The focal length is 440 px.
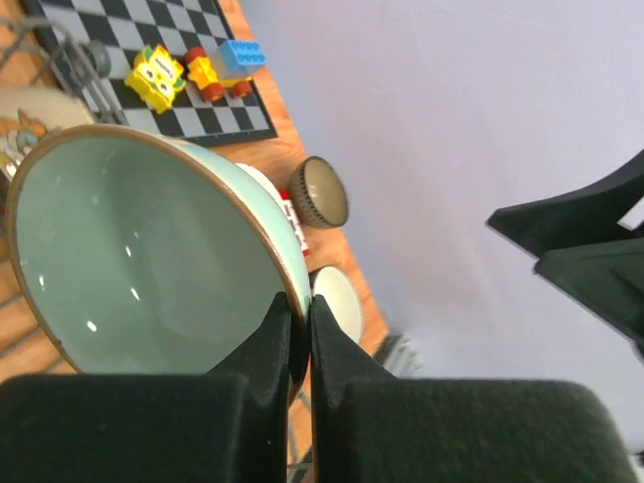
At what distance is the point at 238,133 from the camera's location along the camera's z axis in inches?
22.94

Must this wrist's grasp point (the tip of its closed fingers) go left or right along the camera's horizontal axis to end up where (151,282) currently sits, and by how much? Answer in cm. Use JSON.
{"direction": "left", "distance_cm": 6.7}

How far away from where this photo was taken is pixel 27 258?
16.2 cm

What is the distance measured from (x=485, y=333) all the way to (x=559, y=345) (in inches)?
4.56

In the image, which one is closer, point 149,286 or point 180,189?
point 180,189

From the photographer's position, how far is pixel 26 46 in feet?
1.244

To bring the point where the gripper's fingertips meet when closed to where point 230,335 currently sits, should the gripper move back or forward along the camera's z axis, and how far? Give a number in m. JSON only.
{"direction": "forward", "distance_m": 0.032}

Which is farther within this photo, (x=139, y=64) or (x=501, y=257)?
(x=501, y=257)

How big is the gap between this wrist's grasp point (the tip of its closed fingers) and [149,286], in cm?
7.8

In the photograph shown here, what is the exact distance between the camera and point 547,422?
33mm

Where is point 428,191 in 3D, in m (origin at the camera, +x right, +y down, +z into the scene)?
(0.179, -0.084, 0.746)

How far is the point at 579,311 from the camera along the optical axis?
0.703m

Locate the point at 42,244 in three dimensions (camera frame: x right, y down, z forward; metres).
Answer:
(-0.108, 0.001, 0.162)

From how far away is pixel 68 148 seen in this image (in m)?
0.137

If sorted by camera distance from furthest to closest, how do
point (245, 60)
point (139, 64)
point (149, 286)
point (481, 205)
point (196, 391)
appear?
point (481, 205) → point (245, 60) → point (139, 64) → point (149, 286) → point (196, 391)

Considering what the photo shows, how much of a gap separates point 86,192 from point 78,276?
3.9 centimetres

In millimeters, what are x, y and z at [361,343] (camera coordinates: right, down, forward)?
(63, 165, 705)

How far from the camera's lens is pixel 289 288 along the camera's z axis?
4.68 inches

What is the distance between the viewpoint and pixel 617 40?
1.930ft

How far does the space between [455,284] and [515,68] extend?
13.98 inches

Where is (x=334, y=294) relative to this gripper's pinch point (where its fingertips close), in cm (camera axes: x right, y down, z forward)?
(2.3, 5.0, 42.5)

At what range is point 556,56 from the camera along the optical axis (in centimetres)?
62.0

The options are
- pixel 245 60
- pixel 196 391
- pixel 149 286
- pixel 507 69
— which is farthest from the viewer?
pixel 507 69

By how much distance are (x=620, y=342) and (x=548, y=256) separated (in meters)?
0.604

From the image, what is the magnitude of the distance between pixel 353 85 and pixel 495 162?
0.874 ft

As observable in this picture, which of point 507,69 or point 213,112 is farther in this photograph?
point 507,69

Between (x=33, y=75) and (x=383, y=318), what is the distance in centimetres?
67.5
